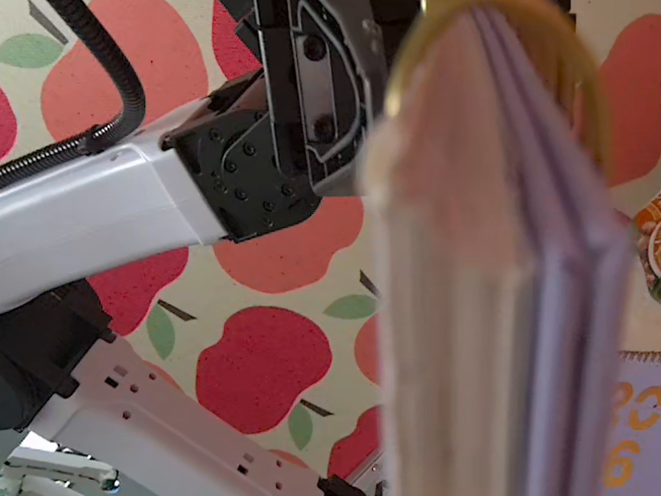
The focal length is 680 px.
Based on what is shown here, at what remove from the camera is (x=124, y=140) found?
0.336 metres

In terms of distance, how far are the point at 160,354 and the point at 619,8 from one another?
648mm

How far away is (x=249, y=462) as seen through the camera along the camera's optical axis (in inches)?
19.93

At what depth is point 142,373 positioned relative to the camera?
49.0 cm

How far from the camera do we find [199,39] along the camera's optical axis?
74.1 cm

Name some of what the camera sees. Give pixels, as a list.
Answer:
- calendar (491, 447)

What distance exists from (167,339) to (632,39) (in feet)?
2.053

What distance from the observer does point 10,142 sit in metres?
0.815

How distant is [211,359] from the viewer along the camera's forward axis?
88.2cm

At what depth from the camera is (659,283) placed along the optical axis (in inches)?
21.45

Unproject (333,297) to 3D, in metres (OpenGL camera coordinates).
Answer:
(0.011, -0.057, -0.830)

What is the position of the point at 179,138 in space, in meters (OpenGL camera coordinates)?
(-0.059, 0.042, -0.308)

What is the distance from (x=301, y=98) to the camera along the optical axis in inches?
7.72
